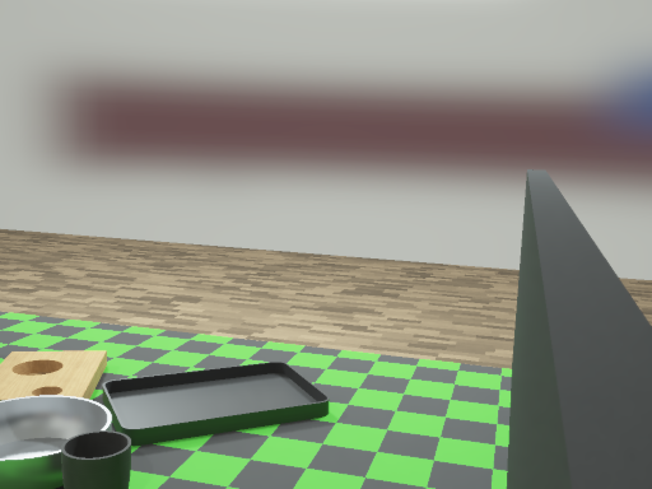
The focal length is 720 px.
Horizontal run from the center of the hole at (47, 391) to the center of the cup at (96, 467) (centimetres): 19.7
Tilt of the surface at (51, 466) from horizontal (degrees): 81
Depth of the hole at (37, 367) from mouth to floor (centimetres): 1.4
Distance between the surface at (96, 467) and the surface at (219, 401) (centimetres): 22.5
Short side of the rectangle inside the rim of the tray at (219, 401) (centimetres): 12.2
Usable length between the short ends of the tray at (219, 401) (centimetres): 18.9
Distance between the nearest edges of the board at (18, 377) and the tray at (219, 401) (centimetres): 1.2
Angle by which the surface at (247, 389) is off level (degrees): 0
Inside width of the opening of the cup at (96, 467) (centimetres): 4.2
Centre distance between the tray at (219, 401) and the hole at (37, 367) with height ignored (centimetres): 19.3
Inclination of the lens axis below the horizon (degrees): 9
